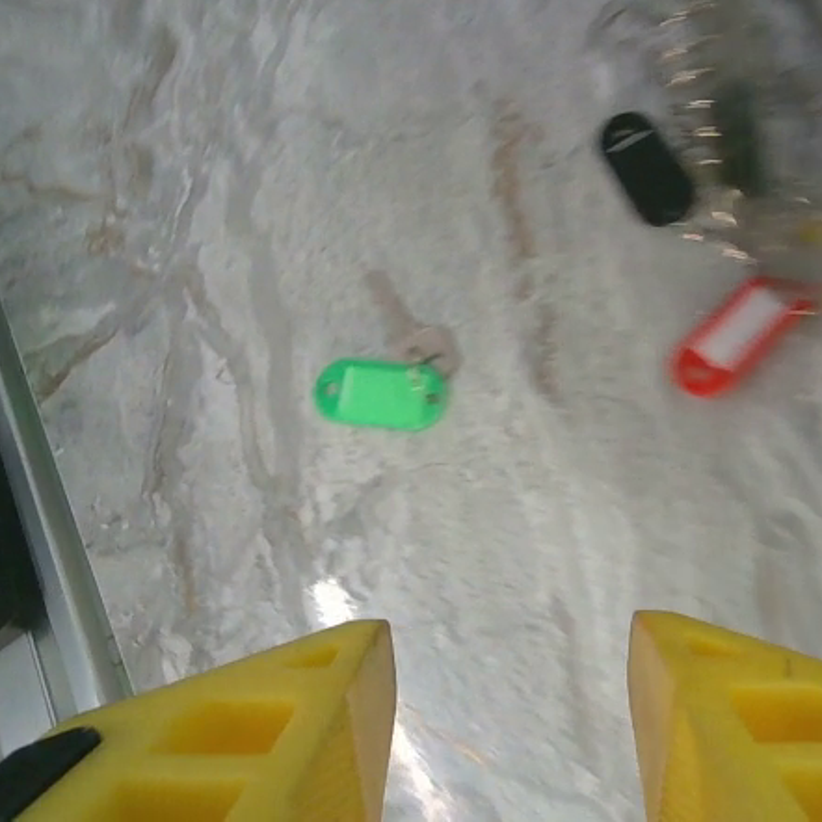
Query: Loading items starting from the right side of the image, is the green key at [382, 393] loaded after or before the dark key at [648, 168]?
Result: After
Query: Would swinging the camera left bring the red key at [739, 335] closer to the middle of the image?
Result: No
Query: Counting sideways only, which of the dark key at [648, 168] or the green key at [382, 393] sits farther from the left side of the frame?
Result: The dark key
